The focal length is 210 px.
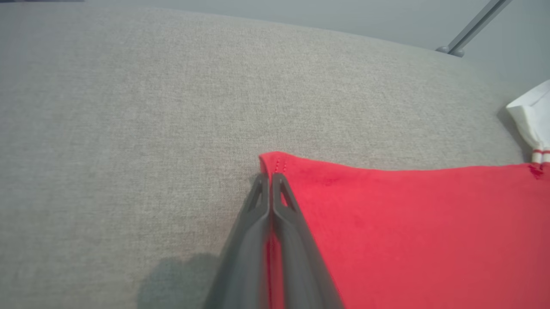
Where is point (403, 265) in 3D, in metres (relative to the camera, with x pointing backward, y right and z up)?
(-0.116, 0.072, -0.057)

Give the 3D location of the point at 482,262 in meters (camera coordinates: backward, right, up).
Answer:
(-0.126, 0.131, -0.062)

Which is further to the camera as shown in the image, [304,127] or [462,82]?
[462,82]

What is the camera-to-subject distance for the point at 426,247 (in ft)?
0.407

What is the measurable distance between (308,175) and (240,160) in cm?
4.2

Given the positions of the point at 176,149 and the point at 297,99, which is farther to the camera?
the point at 297,99

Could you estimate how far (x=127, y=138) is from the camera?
11.9 centimetres

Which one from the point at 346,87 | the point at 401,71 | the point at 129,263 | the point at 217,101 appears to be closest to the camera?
the point at 129,263

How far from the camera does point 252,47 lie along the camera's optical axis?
0.624ft

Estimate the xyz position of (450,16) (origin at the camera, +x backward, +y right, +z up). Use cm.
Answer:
(-53.0, 46.5, 39.7)

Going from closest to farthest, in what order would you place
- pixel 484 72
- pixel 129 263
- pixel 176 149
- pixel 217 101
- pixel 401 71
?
pixel 129 263, pixel 176 149, pixel 217 101, pixel 401 71, pixel 484 72

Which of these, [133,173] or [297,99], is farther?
[297,99]

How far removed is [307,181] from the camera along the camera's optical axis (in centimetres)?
12.9

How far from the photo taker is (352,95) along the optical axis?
18.4 cm

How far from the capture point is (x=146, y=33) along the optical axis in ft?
0.558

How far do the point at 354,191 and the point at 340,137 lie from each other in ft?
0.143

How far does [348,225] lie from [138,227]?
0.110 meters

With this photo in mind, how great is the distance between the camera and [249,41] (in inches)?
7.68

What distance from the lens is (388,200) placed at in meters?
0.136

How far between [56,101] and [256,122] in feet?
0.404

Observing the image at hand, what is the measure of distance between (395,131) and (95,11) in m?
0.279

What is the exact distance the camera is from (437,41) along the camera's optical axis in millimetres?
599

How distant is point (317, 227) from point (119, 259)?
97 mm
